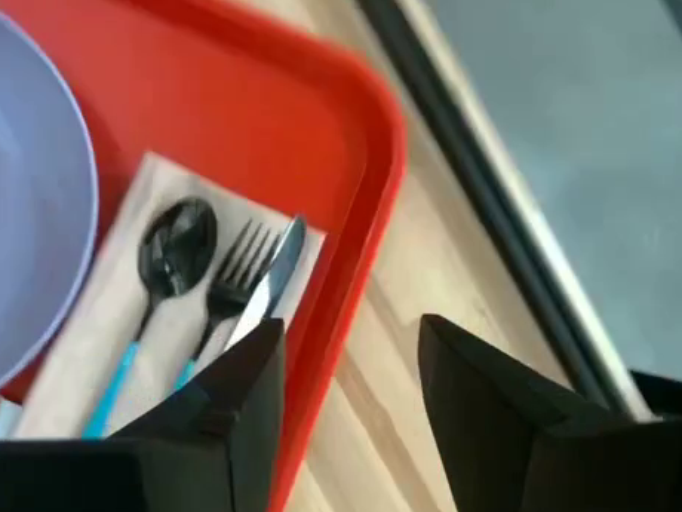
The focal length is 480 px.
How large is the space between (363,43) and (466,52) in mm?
1085

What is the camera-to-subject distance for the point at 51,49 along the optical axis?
0.917 feet

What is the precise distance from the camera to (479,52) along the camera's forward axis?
1.295 meters

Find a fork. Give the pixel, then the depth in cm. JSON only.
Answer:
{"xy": [240, 261], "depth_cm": 28.6}

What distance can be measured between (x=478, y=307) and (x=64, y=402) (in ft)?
0.856

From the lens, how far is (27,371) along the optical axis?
0.264 meters

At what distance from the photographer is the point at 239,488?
6.3 cm

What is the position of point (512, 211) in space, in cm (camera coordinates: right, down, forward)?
(11.2, -2.9, 32.5)

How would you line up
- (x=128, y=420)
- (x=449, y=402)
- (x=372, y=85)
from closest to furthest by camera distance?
1. (x=449, y=402)
2. (x=128, y=420)
3. (x=372, y=85)

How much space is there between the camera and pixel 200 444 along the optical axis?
54mm

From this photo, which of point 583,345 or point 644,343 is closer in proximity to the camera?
point 583,345

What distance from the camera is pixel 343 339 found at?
0.950ft

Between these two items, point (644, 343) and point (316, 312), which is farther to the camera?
point (644, 343)

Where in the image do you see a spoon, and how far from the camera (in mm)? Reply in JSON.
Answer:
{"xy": [177, 245], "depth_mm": 269}

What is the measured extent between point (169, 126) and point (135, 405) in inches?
6.65

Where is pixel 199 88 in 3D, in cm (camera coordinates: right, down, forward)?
(-9.1, -10.7, 29.9)

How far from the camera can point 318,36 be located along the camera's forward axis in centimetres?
31.9

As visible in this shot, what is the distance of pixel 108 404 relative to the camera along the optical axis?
260mm

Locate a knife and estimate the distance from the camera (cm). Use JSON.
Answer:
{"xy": [277, 267], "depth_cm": 29.3}

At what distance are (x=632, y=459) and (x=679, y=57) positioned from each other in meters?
1.789
